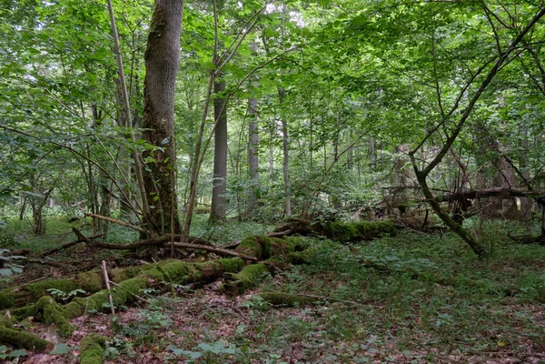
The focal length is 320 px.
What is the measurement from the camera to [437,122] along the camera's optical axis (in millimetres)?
7145

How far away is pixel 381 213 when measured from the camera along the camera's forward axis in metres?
11.2

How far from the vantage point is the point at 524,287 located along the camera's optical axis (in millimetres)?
4332

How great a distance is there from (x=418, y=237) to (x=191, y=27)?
27.3ft

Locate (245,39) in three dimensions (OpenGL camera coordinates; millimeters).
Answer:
(-639, 3392, -7660)

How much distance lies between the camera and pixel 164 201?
6.01 m

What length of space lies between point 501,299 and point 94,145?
679cm

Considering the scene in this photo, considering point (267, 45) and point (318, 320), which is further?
point (267, 45)

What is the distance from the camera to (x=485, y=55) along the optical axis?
6.25 metres

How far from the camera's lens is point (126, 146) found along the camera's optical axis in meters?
4.41

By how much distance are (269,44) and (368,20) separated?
1851 mm

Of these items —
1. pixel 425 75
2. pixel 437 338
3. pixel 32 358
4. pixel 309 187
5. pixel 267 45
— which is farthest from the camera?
pixel 309 187

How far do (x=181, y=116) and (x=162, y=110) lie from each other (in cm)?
668

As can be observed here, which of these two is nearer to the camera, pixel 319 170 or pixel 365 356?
pixel 365 356

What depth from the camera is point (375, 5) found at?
20.0 feet

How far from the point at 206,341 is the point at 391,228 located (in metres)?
8.02

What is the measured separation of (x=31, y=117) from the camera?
400 centimetres

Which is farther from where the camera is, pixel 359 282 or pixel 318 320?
pixel 359 282

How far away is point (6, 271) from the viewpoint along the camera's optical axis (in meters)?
2.22

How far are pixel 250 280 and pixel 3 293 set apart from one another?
293cm

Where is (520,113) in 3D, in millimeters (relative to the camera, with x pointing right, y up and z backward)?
(5385, 1492, -6984)

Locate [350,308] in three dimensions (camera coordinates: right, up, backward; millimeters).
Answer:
(962, -1558, -3977)

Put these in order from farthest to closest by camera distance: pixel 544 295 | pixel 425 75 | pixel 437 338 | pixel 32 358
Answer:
pixel 425 75 > pixel 544 295 > pixel 437 338 > pixel 32 358
